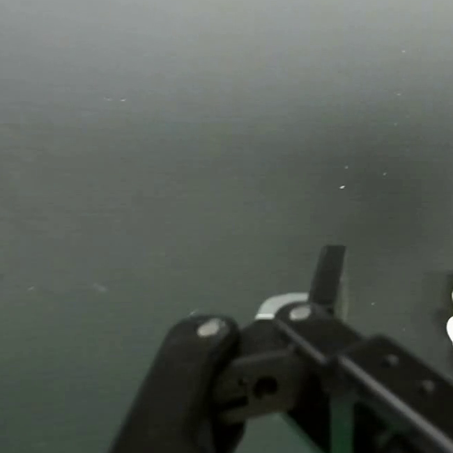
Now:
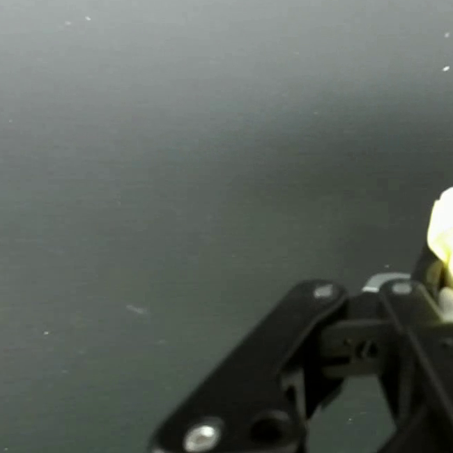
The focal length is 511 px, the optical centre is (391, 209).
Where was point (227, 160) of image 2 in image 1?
[187, 206]
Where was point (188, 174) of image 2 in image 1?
[158, 208]
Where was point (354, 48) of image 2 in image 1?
[285, 158]
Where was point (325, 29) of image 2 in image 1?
[269, 143]
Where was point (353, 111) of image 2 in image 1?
[277, 196]
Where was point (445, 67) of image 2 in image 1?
[341, 184]
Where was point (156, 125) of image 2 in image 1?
[145, 172]
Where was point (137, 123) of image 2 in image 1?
[133, 167]
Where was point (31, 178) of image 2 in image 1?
[50, 184]
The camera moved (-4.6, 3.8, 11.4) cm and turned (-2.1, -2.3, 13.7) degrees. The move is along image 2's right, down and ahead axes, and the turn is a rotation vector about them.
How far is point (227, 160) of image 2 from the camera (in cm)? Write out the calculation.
Same point in image 1: (187, 206)
Lens distortion: small
Without the rotation = (187, 206) rotated by (2.1, 2.3, -13.7) degrees = (213, 233)
Shift in y = 233 - 160 = 73 px
Pixels from centre = 233 - 209 = 24 px
Depth = (focal length * move down - pixels from centre * move ahead) / shift = (511 * 3.8 - 24 * 11.4) / 73 = (1941.8 - 273.6) / 73 = 1668.2 / 73 = 22.9 cm
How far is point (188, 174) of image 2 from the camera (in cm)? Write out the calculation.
Same point in image 1: (158, 208)
Lens distortion: small
Without the rotation = (158, 208) rotated by (2.1, 2.3, -13.7) degrees = (186, 241)
Shift in y = 241 - 174 = 67 px
Pixels from centre = 241 - 209 = 32 px
Depth = (focal length * move down - pixels from centre * move ahead) / shift = (511 * 3.8 - 32 * 11.4) / 67 = (1941.8 - 364.8) / 67 = 1577 / 67 = 23.5 cm
